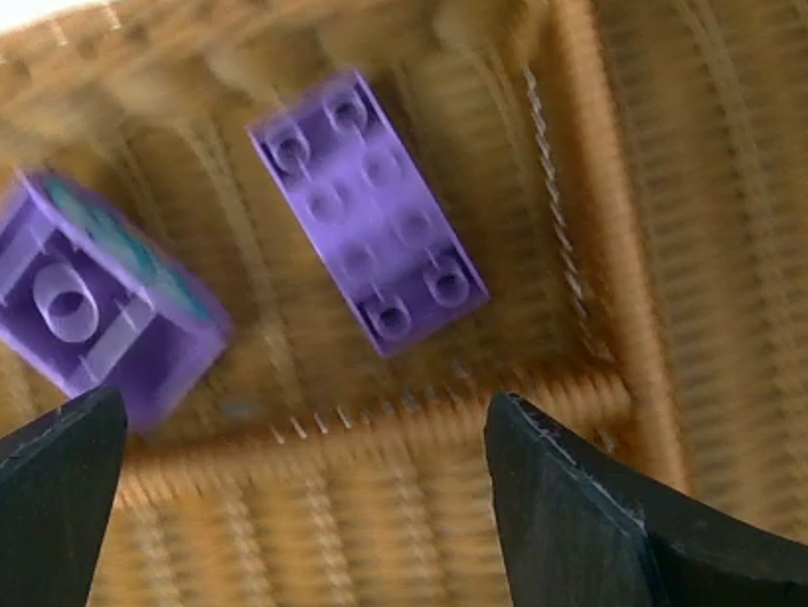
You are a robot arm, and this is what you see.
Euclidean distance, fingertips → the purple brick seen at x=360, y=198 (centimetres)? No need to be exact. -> 6 cm.
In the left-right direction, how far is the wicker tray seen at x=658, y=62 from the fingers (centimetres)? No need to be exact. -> Right 9 cm.
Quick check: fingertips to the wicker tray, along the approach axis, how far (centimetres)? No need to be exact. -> 10 cm.
